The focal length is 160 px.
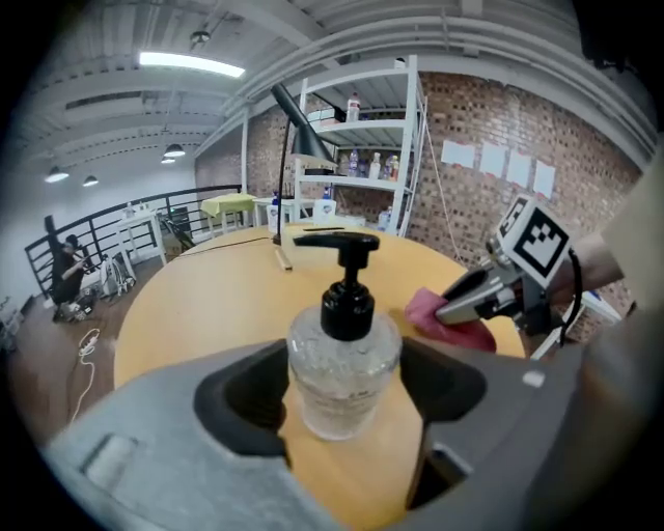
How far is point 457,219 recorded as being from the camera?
117.9 centimetres

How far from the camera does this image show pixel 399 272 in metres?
0.412

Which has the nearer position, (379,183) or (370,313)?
(370,313)

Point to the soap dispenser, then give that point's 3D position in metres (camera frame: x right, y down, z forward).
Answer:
[343, 363], at (0.004, 0.065, 0.090)

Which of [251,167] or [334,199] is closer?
[334,199]

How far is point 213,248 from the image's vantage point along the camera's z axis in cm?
42.9

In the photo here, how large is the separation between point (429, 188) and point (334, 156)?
1081 mm

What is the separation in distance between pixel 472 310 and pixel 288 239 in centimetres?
36.6

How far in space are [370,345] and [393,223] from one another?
1024 mm

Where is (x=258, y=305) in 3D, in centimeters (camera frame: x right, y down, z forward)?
(-14.0, 7.5, 25.1)

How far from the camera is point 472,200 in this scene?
3.435 ft

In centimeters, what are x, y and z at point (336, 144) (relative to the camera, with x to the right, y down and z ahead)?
(-1.8, -127.6, 144.1)

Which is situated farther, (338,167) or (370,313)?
(338,167)

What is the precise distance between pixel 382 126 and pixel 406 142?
0.637ft

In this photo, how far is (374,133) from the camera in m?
0.951

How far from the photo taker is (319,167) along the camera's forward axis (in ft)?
5.775

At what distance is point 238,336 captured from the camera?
7.47 inches

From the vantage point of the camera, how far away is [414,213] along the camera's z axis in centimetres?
138.7
